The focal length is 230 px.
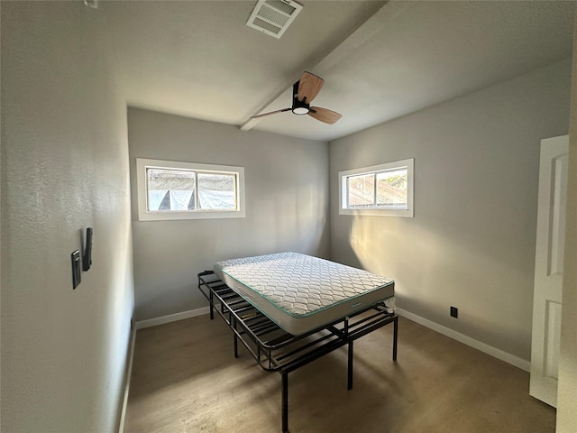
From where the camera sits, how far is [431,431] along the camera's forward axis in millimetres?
1478

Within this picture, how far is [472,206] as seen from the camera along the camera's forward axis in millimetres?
2316

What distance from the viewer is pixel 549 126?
1850 mm

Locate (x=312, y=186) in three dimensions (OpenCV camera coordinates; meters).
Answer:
(0.41, -0.52, 3.97)

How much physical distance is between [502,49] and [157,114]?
331 cm

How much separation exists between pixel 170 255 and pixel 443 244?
127 inches

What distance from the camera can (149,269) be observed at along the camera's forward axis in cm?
277

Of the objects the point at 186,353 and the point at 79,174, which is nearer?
the point at 79,174

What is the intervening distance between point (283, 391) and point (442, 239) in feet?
7.37

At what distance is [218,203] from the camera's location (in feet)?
10.6

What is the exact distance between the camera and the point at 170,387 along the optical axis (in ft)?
6.07

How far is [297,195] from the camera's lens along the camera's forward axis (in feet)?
12.5

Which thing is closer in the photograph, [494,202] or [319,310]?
[319,310]

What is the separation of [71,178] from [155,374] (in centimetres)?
204

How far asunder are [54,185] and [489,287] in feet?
10.2

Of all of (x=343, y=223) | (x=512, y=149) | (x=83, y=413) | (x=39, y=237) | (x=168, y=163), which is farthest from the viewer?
(x=343, y=223)

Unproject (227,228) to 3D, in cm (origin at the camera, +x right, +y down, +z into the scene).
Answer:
(-86, 17, 323)

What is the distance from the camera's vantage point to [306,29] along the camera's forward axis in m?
1.47

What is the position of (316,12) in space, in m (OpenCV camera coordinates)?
(0.17, -1.20, 1.35)

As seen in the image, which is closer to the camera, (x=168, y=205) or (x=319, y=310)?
(x=319, y=310)

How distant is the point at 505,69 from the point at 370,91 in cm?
106

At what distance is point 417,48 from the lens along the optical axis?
64.5 inches

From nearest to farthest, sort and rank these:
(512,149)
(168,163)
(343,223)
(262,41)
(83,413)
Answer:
(83,413) < (262,41) < (512,149) < (168,163) < (343,223)
